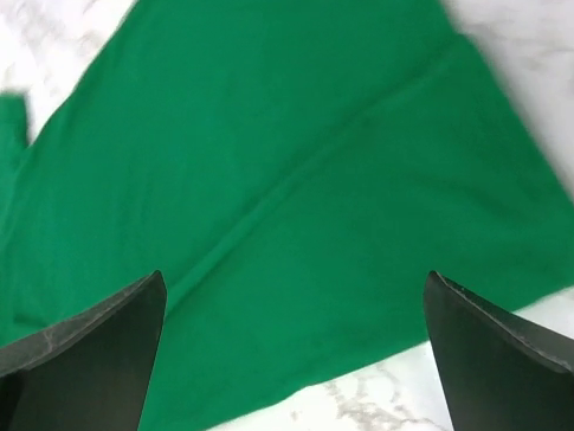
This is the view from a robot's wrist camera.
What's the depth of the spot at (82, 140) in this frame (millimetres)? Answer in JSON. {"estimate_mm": 413}
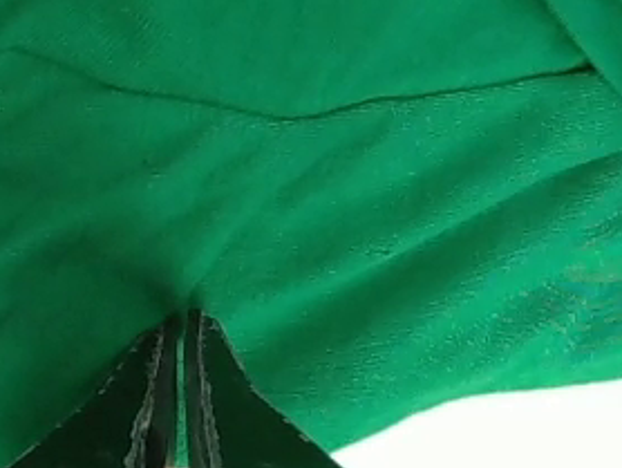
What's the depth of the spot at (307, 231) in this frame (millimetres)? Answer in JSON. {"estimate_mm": 147}
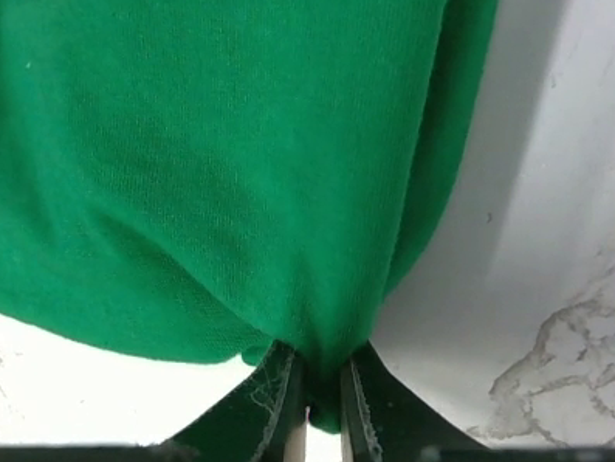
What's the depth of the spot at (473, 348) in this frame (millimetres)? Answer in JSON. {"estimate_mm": 134}
